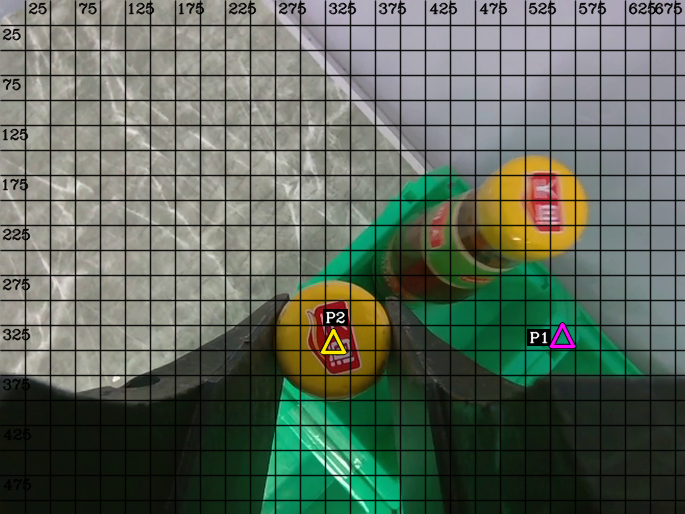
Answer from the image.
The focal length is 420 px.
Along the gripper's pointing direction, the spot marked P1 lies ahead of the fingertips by four centimetres.
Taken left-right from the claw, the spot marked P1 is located thirteen centimetres right.
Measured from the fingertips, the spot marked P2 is three centimetres away.
